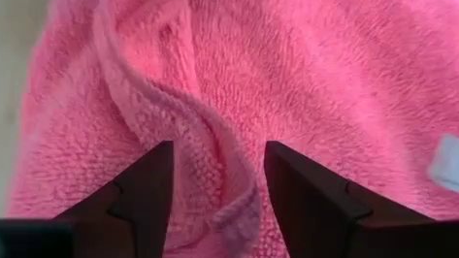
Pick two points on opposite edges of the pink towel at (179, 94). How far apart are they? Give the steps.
Real size ≈ 17.4 cm
Edges: (32, 57), (430, 159)
Size in the image = √((430 - 32)² + (159 - 57)²) = 411 px
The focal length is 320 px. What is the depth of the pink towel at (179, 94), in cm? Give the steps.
Distance from the camera = focal length · real size / size in the image = 320 · 17.4 / 411 = 13.5 cm
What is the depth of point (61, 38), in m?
0.135
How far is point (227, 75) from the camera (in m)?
0.136
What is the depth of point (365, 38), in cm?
14.6
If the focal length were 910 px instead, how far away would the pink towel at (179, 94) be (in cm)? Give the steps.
Distance from the camera = focal length · real size / size in the image = 910 · 17.4 / 411 = 38.5 cm
